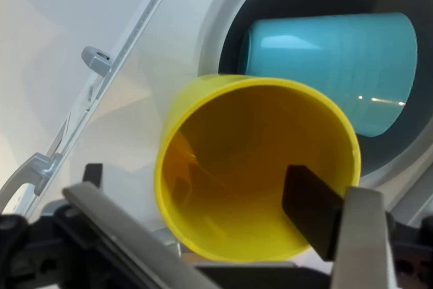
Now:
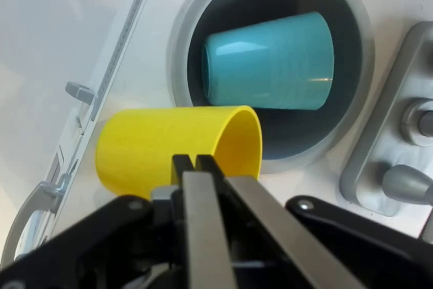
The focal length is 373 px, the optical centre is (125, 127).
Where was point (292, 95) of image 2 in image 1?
[346, 113]
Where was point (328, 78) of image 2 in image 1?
[400, 101]
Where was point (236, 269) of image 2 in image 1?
on the gripper
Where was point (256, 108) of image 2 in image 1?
hidden
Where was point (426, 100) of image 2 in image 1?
out of view
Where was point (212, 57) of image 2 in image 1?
[254, 48]
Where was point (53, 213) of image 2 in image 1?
[36, 195]
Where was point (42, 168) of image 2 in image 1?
[51, 131]
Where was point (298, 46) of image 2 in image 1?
[369, 53]
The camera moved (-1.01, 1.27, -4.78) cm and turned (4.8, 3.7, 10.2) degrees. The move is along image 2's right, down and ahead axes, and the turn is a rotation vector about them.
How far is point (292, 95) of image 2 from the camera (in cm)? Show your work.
Match in image 1: (346, 113)
Lens distortion: small
Without the rotation = (346, 113) rotated by (-4.8, -3.7, -10.2) degrees = (311, 109)
Parallax in x = 311 - 292 = 19 px
Pixels from centre = 311 - 125 = 186 px
Depth = (focal length * move right - pixels from centre * move ahead) / parallax = (373 * (-1.01) - 186 * (-4.78)) / 19 = (-376.73 - (-889.08)) / 19 = 512.35 / 19 = 27.0 cm
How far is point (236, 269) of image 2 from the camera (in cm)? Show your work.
Match in image 1: it moves with the camera, so can't triangulate
Estimated depth ~ 8.6 cm
